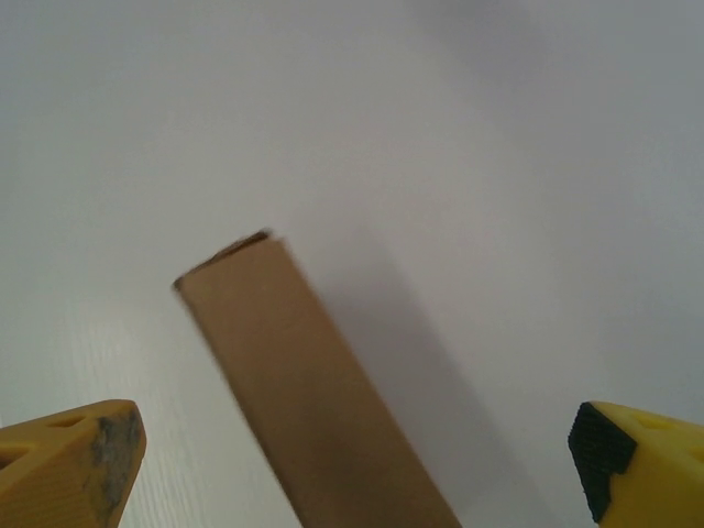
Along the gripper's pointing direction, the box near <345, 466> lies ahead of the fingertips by 3 centimeters.
